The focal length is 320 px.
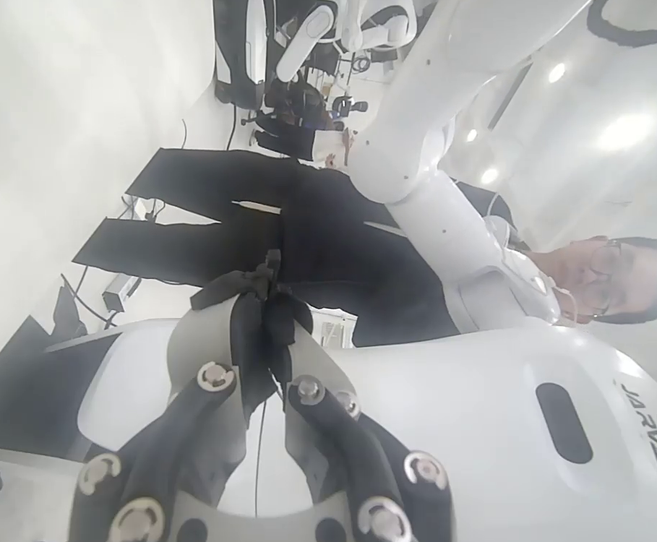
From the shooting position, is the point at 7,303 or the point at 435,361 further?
the point at 435,361

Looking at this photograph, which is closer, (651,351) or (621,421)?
(621,421)

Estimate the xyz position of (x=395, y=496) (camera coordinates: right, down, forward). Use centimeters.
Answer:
(1.3, 4.6, 6.4)

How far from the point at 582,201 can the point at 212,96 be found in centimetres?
444.8

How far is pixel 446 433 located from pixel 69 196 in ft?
1.353

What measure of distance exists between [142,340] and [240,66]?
2407mm

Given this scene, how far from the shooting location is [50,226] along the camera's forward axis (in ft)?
0.835

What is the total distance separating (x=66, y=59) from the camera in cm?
25.8

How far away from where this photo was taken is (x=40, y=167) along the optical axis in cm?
23.9

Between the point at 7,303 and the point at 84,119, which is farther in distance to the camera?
the point at 84,119

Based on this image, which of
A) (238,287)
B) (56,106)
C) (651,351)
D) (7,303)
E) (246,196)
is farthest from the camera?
(651,351)

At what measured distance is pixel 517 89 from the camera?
18.029 ft

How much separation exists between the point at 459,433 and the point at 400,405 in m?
0.052

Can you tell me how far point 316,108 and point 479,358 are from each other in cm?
338.4

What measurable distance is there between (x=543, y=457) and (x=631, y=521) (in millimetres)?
56

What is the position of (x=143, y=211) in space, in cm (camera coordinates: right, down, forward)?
(-96.0, -30.2, 154.4)

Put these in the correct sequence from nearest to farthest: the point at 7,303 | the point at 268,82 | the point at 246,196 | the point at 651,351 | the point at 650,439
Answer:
the point at 7,303 → the point at 650,439 → the point at 246,196 → the point at 268,82 → the point at 651,351

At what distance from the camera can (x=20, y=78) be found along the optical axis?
0.711ft

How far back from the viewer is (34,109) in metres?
0.230

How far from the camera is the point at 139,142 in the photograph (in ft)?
1.272

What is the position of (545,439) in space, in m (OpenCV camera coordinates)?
(0.175, 0.143, 0.292)

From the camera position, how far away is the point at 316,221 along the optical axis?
0.747 metres

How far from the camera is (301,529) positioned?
2.16 inches
